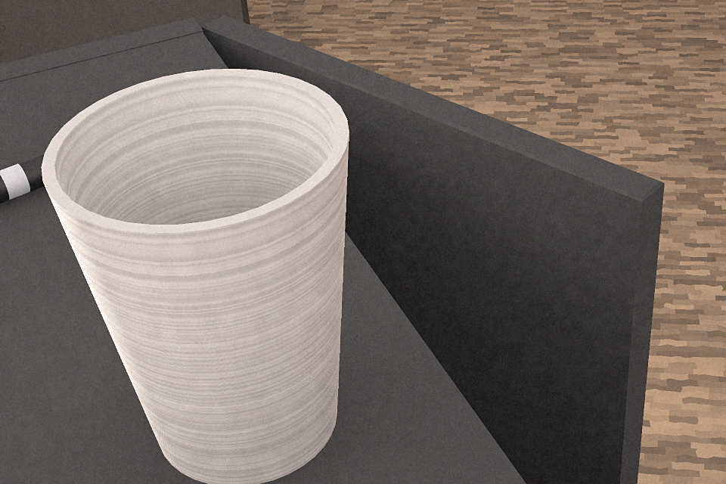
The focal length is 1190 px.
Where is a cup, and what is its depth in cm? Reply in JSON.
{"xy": [222, 286], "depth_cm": 25.8}
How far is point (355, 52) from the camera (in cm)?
336.1
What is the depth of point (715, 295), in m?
2.396
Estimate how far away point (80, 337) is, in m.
0.360
